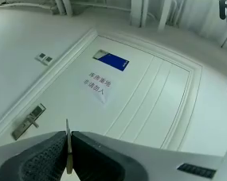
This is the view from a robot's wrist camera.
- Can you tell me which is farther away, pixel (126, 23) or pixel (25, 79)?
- Farther: pixel (126, 23)
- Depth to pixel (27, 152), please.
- That's 2.3 in.
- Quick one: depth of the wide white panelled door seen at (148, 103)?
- It's 33.4 in away.
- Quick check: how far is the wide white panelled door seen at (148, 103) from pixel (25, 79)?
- I'd say 40.1 in.
